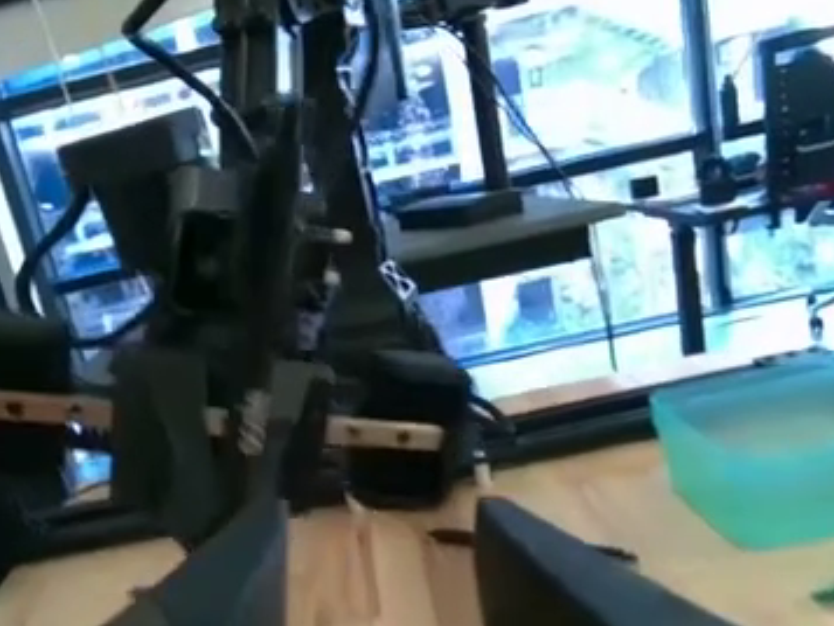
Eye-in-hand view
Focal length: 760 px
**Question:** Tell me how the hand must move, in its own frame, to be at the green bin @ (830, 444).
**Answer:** Right by 28.1 cm; down by 11.9 cm; forward by 29.5 cm.

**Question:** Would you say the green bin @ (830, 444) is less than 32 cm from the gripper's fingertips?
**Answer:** No.

